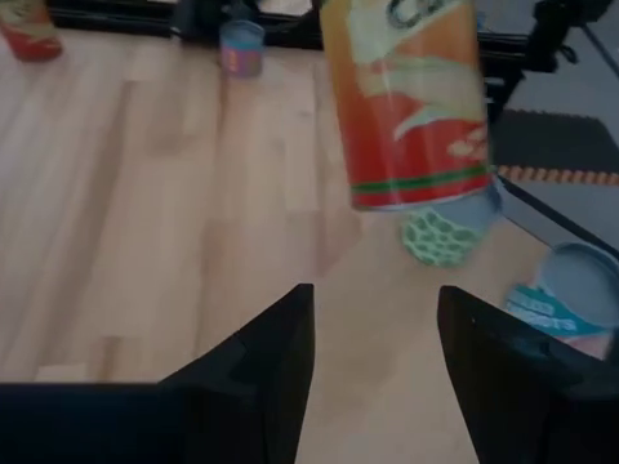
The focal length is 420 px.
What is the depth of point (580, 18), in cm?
71.7
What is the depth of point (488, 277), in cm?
34.9
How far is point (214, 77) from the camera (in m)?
0.646
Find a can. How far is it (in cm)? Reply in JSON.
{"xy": [399, 43], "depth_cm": 17.0}
